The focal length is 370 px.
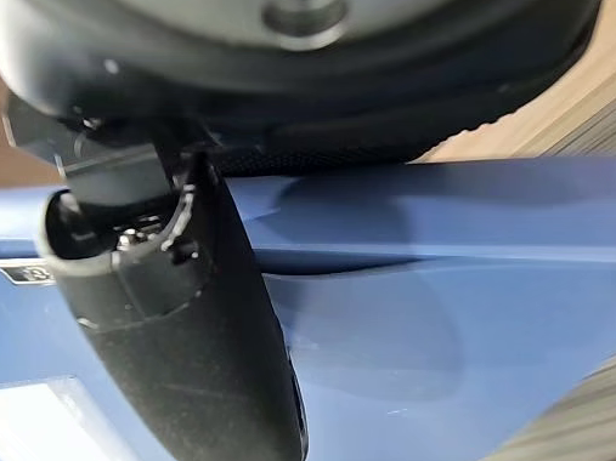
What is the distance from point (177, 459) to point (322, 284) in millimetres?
52

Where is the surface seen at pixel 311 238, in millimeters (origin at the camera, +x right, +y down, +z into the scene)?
(1, 2, 93)

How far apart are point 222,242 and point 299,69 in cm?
2.7

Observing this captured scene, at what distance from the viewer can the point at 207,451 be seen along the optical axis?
69mm

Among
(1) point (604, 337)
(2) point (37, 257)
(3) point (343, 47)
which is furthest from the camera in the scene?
(1) point (604, 337)

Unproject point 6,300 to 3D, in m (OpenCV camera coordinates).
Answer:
(-0.087, 0.020, 0.099)

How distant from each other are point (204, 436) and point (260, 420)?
1.1 cm

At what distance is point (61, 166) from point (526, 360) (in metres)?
0.138

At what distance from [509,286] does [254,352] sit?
72 millimetres

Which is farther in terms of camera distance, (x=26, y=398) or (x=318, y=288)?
(x=26, y=398)

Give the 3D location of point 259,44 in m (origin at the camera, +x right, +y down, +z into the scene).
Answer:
(-0.006, -0.023, 0.047)

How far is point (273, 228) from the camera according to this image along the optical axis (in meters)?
0.095

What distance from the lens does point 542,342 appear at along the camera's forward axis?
4.57 inches

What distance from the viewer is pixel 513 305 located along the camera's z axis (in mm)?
105

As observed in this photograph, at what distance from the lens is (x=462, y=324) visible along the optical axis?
0.361 ft

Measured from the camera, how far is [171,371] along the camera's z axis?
0.059 metres

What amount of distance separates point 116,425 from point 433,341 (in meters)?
0.127

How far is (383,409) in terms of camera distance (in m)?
0.140

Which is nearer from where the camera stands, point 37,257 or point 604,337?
point 37,257

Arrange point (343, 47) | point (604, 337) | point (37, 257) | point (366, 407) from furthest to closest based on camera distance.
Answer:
1. point (366, 407)
2. point (604, 337)
3. point (37, 257)
4. point (343, 47)

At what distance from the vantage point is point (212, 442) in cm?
6.8

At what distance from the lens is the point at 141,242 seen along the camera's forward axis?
5.1 centimetres
